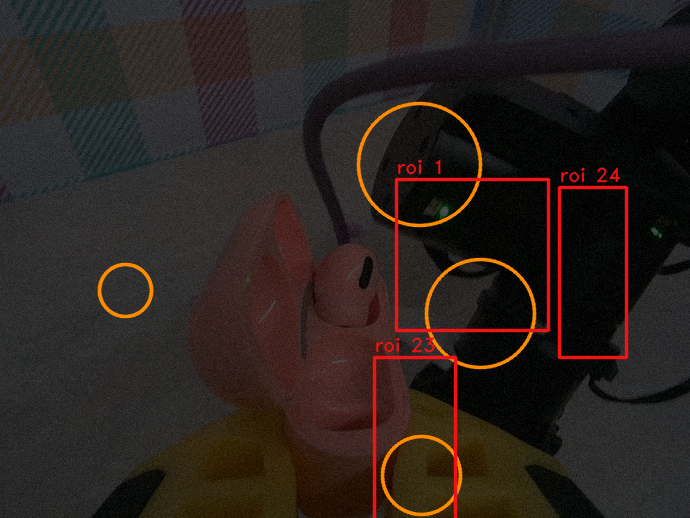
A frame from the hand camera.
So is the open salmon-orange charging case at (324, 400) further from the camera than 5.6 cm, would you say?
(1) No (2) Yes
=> (2) Yes
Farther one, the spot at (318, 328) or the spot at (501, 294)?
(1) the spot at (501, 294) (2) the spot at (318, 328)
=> (1) the spot at (501, 294)
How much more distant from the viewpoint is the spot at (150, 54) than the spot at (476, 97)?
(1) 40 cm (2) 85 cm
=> (1) 40 cm
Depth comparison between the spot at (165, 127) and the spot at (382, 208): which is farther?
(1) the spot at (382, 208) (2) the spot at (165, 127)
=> (2) the spot at (165, 127)
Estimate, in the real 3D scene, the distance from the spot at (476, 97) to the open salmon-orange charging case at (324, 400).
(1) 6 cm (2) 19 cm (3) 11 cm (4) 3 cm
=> (3) 11 cm
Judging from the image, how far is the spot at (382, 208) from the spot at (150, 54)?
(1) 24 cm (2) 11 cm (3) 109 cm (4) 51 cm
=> (4) 51 cm
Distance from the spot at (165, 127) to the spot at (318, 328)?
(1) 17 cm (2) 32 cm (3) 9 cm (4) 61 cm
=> (4) 61 cm
